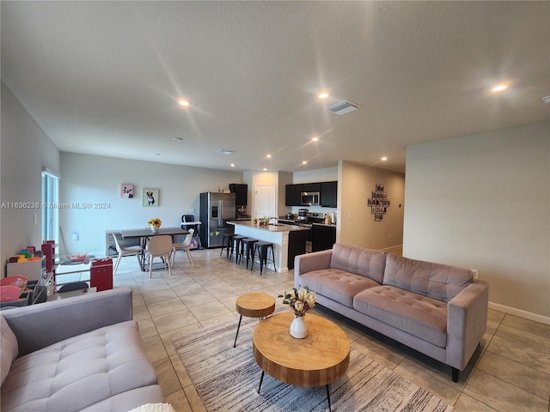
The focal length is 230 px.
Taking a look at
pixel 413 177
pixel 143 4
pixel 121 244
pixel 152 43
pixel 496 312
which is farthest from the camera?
pixel 121 244

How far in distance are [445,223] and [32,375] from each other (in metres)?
4.98

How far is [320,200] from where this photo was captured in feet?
22.9

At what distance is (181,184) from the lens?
7387 mm

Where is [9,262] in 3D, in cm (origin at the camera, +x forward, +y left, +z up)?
(246, 282, -60)

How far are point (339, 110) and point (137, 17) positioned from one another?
2.05 meters

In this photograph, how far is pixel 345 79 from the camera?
2061 millimetres

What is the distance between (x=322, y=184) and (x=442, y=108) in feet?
14.3

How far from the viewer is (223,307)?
129 inches

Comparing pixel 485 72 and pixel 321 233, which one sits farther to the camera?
pixel 321 233

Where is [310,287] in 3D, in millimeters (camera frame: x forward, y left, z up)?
(3225, -496, -1141)

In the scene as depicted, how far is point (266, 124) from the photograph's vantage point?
332 cm

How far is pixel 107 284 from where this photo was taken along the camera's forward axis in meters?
3.24

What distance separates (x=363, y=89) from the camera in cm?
224

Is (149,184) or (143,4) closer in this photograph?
(143,4)

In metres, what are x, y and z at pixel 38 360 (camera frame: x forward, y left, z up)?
(1.47, 1.50, -0.98)

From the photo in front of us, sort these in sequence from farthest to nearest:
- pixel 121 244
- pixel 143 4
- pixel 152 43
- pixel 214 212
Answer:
pixel 214 212, pixel 121 244, pixel 152 43, pixel 143 4

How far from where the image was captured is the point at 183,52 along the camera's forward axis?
5.69 ft

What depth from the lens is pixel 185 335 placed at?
2611 millimetres

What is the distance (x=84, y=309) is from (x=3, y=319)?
0.43 m

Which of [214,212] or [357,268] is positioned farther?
[214,212]

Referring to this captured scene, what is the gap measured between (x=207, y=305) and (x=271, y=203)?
16.9 feet

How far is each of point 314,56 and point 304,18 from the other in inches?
14.6
